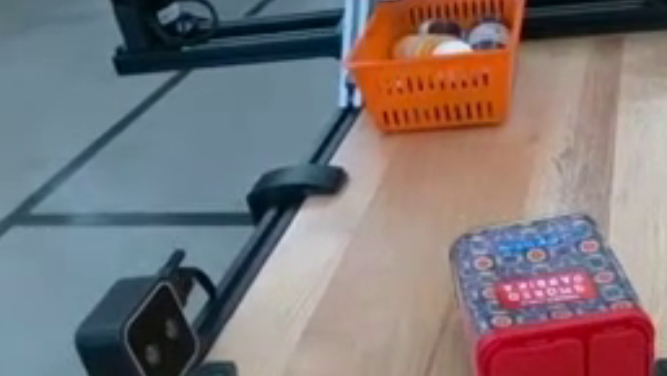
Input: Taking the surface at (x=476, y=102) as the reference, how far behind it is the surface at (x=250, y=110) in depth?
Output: About 7.8 feet
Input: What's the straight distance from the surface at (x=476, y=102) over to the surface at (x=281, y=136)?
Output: About 7.2 feet
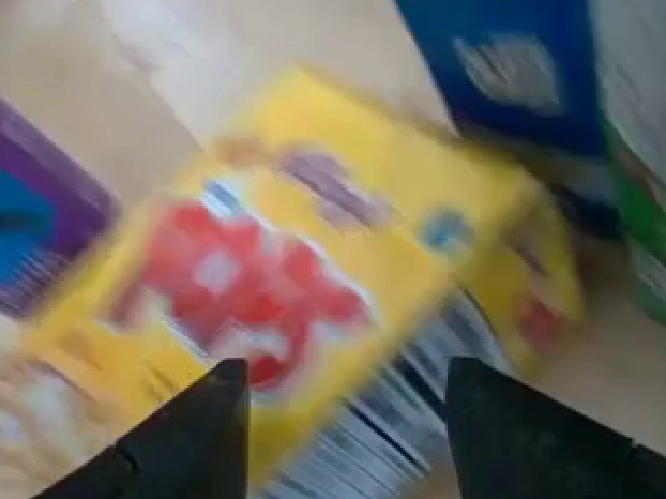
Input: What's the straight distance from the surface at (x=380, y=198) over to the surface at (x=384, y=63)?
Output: About 0.3 feet
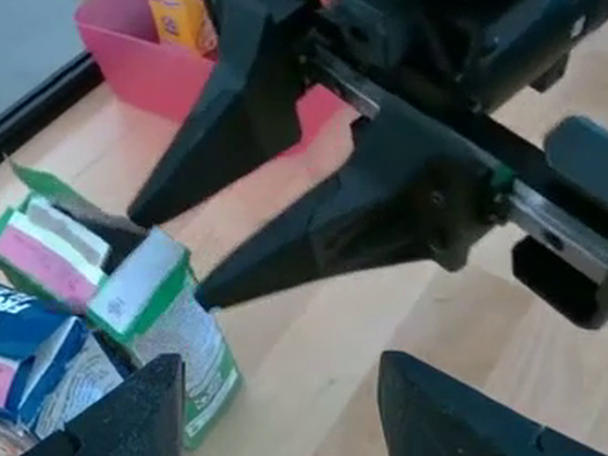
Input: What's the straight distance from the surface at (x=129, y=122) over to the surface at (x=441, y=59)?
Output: About 1.0 feet
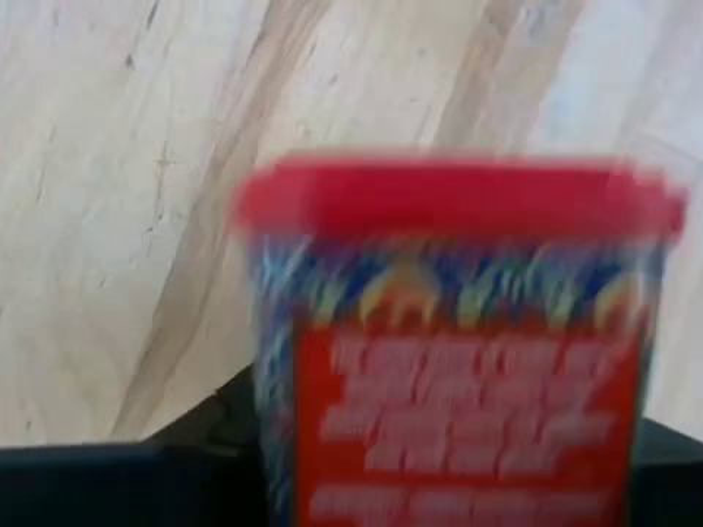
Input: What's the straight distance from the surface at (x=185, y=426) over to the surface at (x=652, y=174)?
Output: About 0.4 feet
